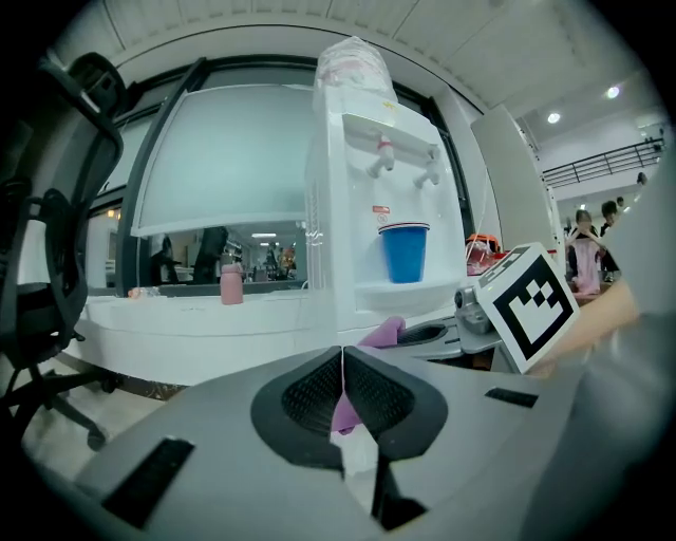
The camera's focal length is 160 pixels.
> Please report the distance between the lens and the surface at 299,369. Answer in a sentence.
In this image, the depth of the surface at 299,369 is roughly 7.2 cm.
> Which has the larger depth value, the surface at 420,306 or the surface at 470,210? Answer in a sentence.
Ranking the surface at 420,306 and the surface at 470,210 by depth, the farther comes out as the surface at 470,210.
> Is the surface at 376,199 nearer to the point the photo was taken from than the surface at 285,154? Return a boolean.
True
